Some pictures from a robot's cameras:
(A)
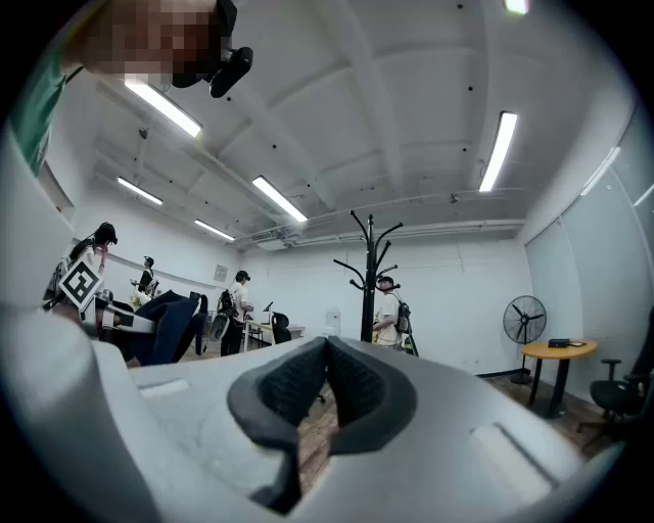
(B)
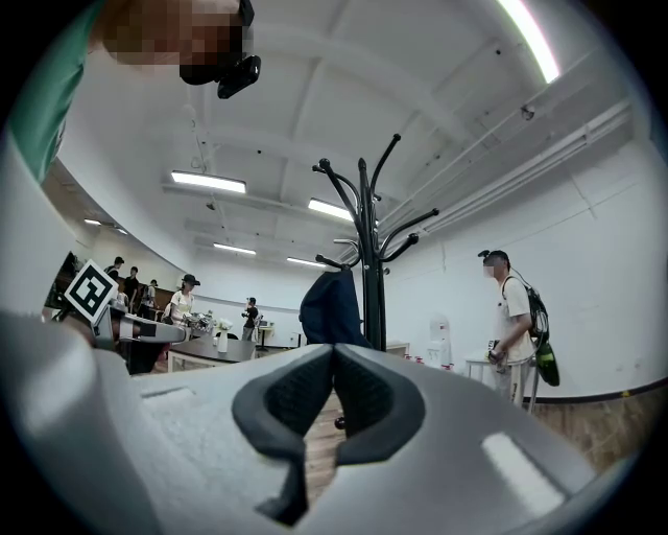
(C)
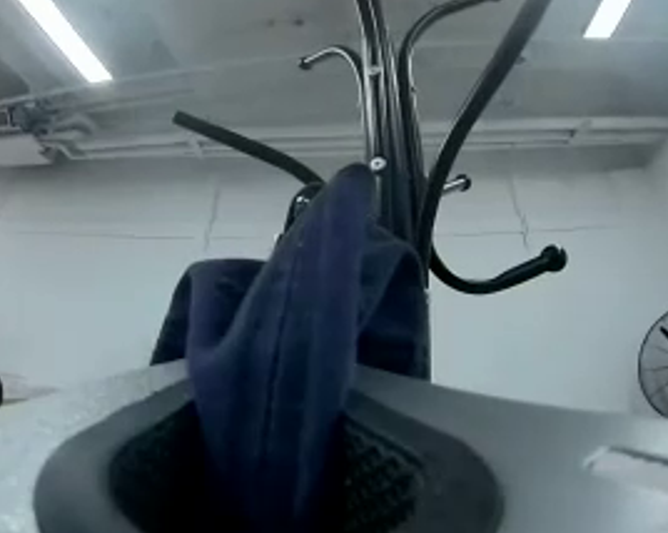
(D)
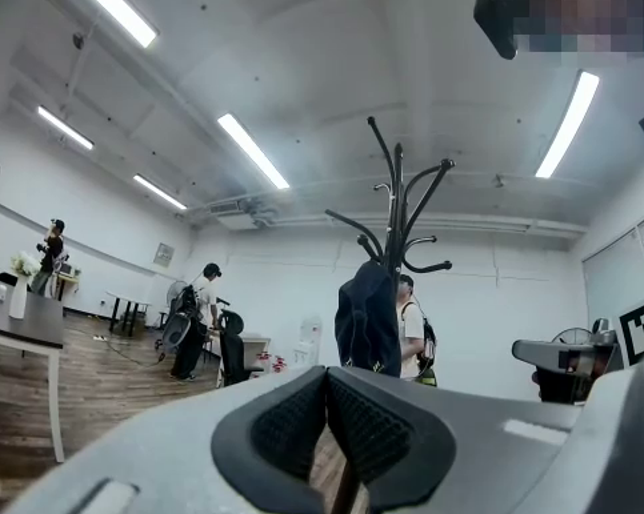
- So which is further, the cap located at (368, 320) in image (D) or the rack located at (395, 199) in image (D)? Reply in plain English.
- The rack, I'd say.
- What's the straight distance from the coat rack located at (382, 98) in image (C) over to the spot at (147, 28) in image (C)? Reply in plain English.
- Just about 10.7 feet.
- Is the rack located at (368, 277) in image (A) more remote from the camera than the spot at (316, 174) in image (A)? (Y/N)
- N
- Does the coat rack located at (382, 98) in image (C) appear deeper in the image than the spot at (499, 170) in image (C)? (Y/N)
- N
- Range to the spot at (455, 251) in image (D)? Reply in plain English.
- Estimated at 9.1 feet.
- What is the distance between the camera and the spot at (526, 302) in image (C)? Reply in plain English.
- Roughly 9.3 feet from the viewpoint.
